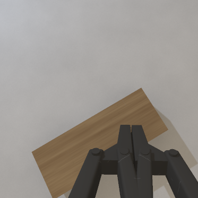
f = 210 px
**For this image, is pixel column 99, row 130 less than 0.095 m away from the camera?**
no

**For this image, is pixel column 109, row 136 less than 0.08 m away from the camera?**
no

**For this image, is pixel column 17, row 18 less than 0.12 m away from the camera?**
no

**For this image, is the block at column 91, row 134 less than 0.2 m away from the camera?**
yes

